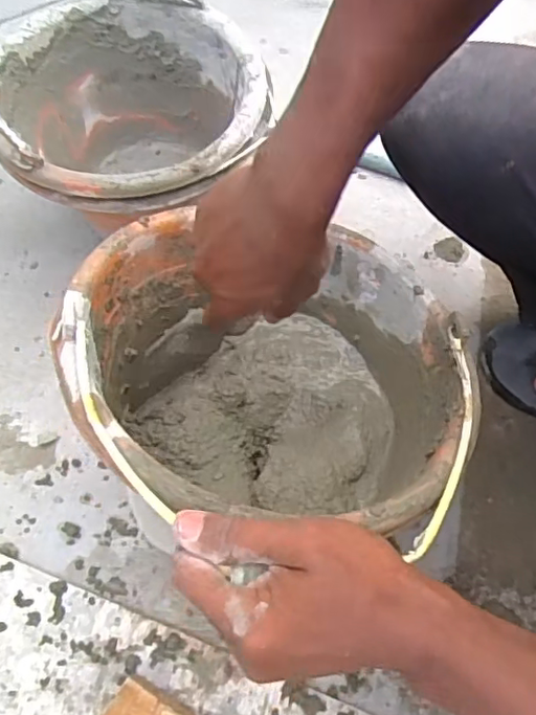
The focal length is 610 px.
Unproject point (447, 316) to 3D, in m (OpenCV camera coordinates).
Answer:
(0.133, -0.030, 0.442)

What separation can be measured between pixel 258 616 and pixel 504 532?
0.368m

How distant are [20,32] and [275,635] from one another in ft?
1.900

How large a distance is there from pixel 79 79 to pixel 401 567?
57.7 cm

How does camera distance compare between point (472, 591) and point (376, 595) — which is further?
point (472, 591)

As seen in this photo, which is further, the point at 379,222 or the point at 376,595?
the point at 379,222

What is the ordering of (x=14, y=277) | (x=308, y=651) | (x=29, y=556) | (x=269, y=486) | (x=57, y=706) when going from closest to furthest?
(x=308, y=651) → (x=269, y=486) → (x=57, y=706) → (x=29, y=556) → (x=14, y=277)

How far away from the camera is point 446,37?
0.934 feet

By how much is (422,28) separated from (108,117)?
49.5cm

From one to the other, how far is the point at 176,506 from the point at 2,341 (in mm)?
407

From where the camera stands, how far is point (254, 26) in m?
0.843

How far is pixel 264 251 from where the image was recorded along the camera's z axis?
33.7 cm

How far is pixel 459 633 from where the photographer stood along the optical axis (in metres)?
0.274

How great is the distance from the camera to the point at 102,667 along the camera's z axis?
1.690 feet

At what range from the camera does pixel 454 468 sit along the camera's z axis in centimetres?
36.1

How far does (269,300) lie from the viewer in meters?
0.372

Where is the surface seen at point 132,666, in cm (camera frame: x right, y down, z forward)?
(-10.6, 24.4, 51.5)

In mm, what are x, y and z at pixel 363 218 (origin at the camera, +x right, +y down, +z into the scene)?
(112, -163, 701)

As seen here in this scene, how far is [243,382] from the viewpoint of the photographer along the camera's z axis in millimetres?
506

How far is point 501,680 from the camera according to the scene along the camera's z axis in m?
0.261

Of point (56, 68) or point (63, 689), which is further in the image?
point (56, 68)

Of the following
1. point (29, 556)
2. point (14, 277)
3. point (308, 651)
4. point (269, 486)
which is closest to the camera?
point (308, 651)

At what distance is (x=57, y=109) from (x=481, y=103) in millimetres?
425
